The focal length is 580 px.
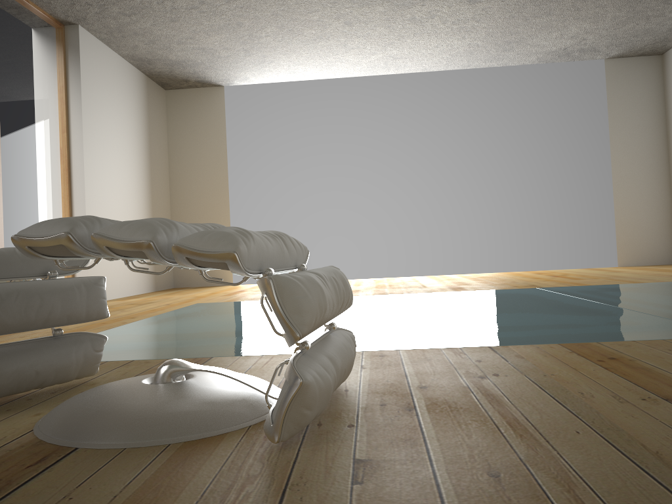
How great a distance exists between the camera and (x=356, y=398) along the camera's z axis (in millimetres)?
1332

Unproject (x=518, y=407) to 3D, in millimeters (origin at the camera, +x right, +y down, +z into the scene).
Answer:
(371, 353, 1185)

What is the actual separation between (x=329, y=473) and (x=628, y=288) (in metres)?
3.54

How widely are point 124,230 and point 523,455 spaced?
78 centimetres

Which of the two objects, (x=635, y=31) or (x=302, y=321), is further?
(x=635, y=31)

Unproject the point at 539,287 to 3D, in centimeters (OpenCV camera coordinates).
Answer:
(150, 39, 427)

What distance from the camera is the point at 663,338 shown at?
189cm

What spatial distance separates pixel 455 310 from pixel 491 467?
2.19m

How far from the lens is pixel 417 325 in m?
2.51

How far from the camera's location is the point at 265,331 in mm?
2596

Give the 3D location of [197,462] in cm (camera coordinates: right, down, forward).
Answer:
(-23, 38, 96)

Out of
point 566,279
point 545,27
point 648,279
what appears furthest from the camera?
point 545,27

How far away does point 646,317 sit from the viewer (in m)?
2.40

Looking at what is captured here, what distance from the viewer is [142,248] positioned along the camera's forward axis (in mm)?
1050

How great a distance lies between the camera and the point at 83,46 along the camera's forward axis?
5165 mm

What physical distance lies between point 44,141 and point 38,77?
0.52 m

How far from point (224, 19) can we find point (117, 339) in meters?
3.52

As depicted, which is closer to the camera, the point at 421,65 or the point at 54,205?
the point at 54,205

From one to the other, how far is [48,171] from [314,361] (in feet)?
14.5

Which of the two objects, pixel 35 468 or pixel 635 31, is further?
pixel 635 31

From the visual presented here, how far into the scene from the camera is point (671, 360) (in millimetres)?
1559

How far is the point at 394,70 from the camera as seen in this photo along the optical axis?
6882mm

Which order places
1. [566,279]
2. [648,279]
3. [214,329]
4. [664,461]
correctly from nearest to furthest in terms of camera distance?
1. [664,461]
2. [214,329]
3. [648,279]
4. [566,279]
